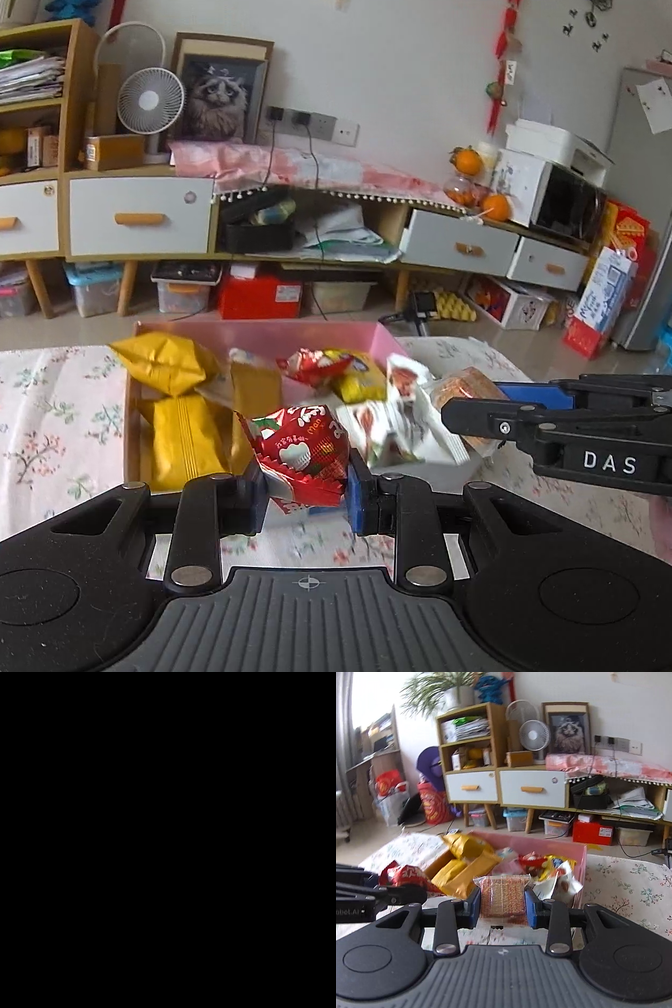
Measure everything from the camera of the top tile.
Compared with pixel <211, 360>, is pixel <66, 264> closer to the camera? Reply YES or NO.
NO
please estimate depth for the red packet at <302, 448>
roughly 127mm
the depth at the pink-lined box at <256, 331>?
roughly 383mm
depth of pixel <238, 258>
roughly 1029mm
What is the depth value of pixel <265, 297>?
roughly 1126mm
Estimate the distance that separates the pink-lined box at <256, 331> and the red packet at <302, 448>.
roughly 268mm
